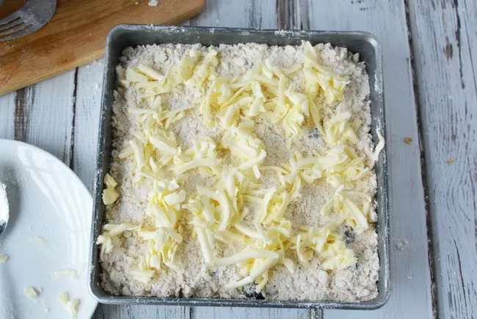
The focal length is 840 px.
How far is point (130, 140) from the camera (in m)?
0.620
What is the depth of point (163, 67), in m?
0.649
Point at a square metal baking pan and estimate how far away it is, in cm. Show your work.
Pixel: (241, 37)
Endpoints: (102, 104), (386, 185)
Size in the image = √((386 − 102)² + (185 − 104)²) = 295 px
Real size ≈ 22.5 cm
Depth = focal length × real size / size in the image = 840 × 22.5 / 295 = 64.1 cm
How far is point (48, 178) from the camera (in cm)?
65.5
